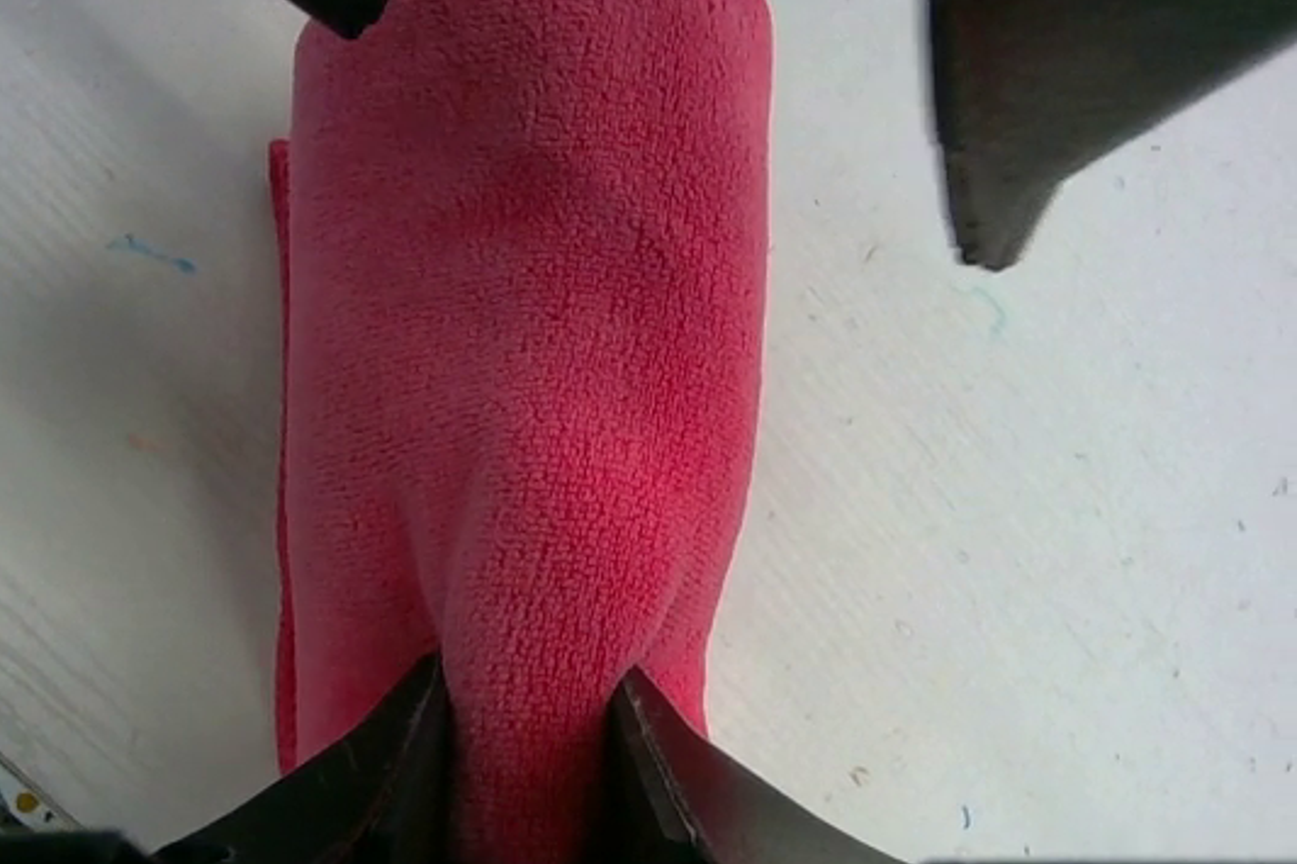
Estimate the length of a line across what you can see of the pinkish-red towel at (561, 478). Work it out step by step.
Real size ≈ 7.3 cm
Edges: (283, 478), (748, 478)
Apparent size = 748 − 283 = 465 px
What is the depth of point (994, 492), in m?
0.23
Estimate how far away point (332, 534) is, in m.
0.14
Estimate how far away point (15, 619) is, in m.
0.17
